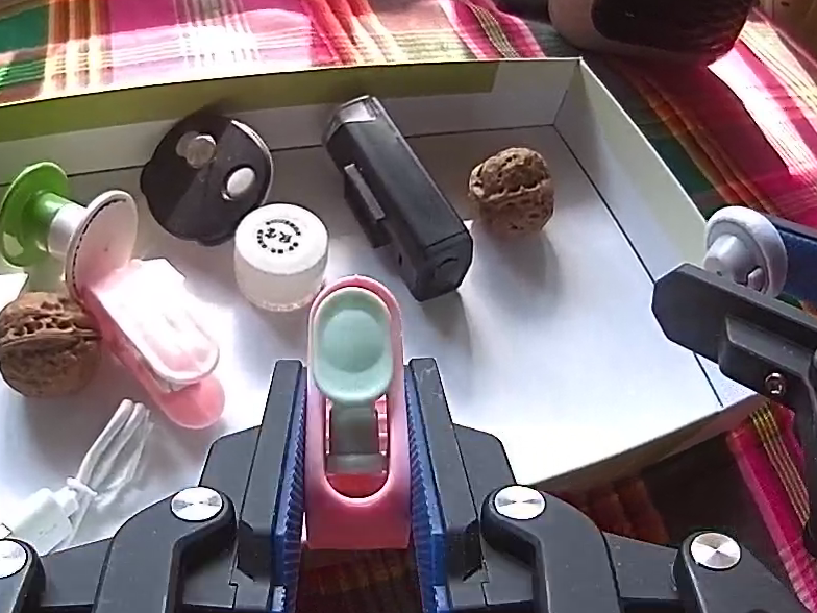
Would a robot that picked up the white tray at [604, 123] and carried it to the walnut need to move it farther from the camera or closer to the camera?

closer

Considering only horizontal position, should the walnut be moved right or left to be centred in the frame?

right

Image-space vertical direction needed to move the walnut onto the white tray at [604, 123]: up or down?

up

